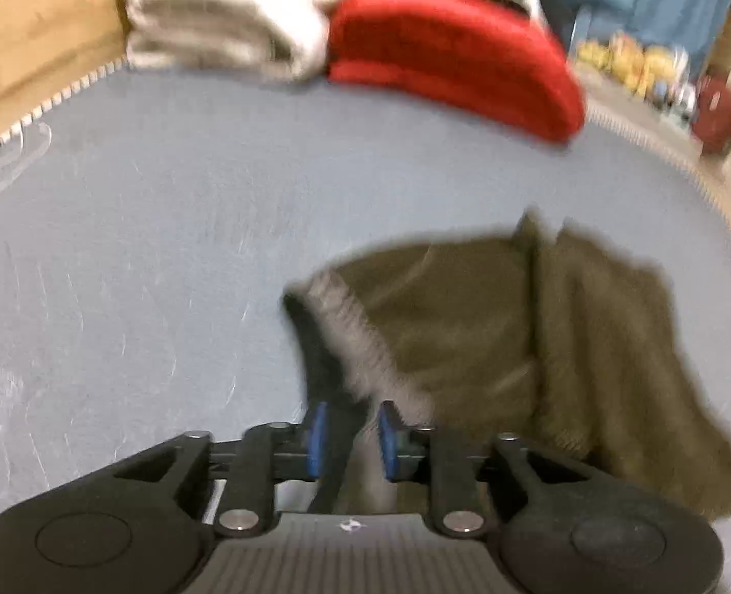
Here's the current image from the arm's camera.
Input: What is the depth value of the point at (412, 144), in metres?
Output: ~0.626 metres
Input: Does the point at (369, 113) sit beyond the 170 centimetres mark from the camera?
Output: no
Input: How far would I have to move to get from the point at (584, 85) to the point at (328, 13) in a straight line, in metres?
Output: ~0.981 metres
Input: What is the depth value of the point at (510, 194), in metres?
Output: ~0.581 metres
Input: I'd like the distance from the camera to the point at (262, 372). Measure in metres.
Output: ~0.309 metres
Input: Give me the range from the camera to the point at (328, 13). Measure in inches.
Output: ~25.6 inches
